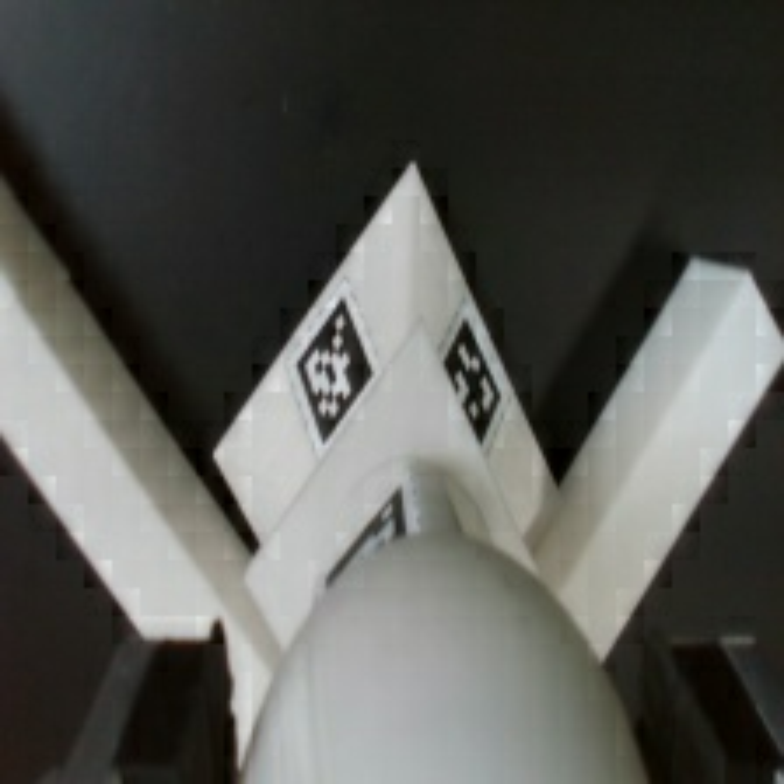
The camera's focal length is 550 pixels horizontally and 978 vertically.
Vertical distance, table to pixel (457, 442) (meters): 0.062
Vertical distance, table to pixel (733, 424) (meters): 0.032
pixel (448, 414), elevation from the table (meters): 0.062
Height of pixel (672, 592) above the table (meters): 0.000
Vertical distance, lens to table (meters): 0.190
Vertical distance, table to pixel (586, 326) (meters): 0.000
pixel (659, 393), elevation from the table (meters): 0.024
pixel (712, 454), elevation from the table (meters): 0.032
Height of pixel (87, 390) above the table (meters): 0.023
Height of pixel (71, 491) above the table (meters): 0.027
